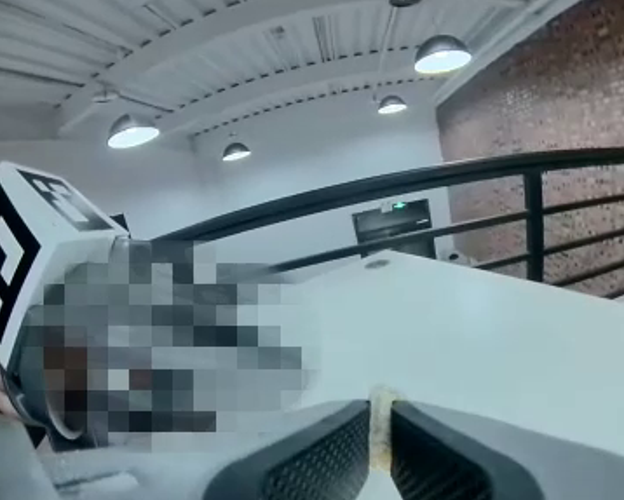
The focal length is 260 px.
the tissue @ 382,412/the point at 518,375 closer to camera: tissue @ 382,412
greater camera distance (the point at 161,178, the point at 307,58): point at 161,178
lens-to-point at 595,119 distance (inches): 55.3
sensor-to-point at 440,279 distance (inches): 18.8
